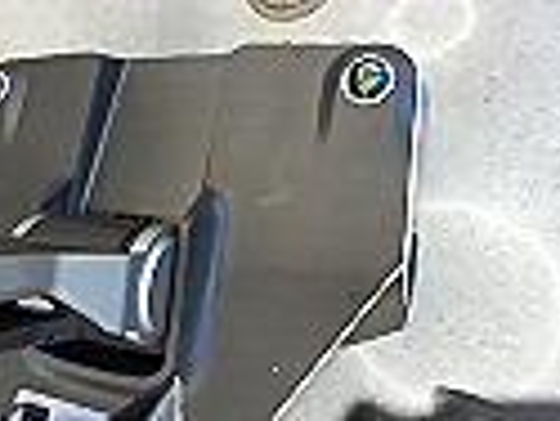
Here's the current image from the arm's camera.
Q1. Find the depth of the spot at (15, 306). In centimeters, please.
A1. about 31.6 cm

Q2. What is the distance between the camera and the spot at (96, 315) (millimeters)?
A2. about 335 mm

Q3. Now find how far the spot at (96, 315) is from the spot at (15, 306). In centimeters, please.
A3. about 6.3 cm

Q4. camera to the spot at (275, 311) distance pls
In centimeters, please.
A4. about 41.6 cm

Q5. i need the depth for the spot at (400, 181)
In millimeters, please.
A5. about 420 mm

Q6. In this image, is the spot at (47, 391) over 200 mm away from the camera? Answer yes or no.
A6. yes

